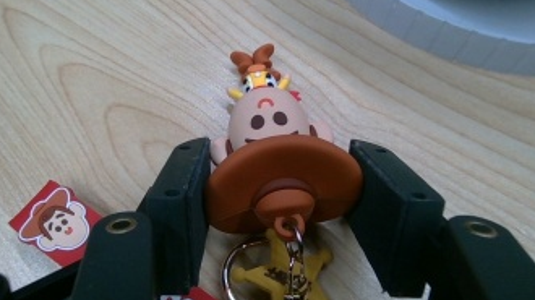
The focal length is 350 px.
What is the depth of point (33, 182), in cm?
11.5
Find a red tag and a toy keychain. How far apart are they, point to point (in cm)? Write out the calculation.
Red tag: at (54, 221), depth ≈ 9.5 cm
Toy keychain: at (286, 177), depth ≈ 7.9 cm
Difference in the image plane ≈ 6.3 cm
Depth difference = 9.5 - 7.9 = 1.6 cm
Total distance = √(difference in the image plane² + depth difference²) = √(6.3² + 1.6²) = 6.5 cm
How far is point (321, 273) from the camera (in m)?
0.101
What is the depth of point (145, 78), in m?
0.133
